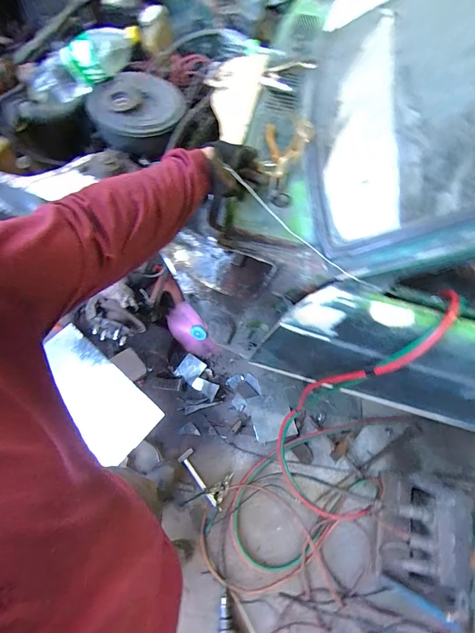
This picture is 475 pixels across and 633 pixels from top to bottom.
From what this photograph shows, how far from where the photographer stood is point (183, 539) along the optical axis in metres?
1.276

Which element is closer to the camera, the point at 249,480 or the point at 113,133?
the point at 113,133

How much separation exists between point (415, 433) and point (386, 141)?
4.375 ft

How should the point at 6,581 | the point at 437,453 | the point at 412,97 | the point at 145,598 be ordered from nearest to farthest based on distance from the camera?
the point at 6,581 → the point at 145,598 → the point at 412,97 → the point at 437,453

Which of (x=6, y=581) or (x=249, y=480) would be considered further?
(x=249, y=480)

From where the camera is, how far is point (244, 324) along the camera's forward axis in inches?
33.76

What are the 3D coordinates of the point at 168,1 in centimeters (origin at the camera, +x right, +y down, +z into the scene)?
(-26.2, -119.2, 116.0)

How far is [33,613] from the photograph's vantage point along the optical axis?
0.664 feet

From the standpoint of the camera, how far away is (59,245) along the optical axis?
31.6 centimetres

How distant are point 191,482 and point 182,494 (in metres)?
0.058

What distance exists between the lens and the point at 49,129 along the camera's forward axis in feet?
3.057

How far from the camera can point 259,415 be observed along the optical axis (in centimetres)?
151.1

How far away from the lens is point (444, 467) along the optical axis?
151.0cm

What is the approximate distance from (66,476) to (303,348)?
0.551 meters

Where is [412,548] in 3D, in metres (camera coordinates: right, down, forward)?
(0.587, 0.777, 1.028)

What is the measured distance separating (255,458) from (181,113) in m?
1.369

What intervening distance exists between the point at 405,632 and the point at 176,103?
1.998 meters

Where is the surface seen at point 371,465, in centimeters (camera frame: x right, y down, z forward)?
(63.1, 70.7, 144.9)

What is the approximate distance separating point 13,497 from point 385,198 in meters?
1.286

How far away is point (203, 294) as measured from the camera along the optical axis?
30.55 inches

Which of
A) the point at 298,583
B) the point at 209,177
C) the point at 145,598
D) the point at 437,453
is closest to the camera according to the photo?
the point at 145,598

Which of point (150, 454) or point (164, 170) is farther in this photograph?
point (150, 454)

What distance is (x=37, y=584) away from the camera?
0.700 feet
